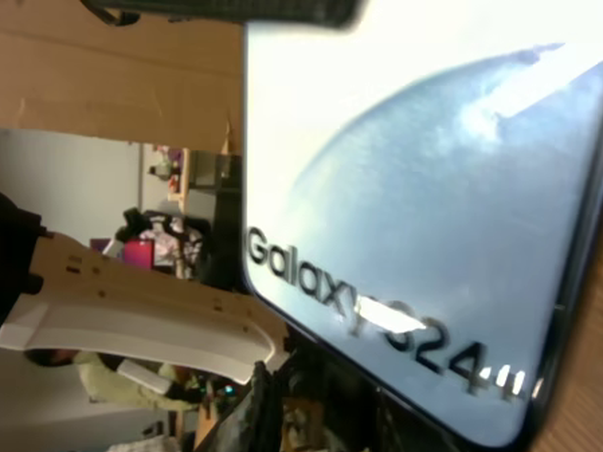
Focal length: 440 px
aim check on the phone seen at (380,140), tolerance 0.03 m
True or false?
false
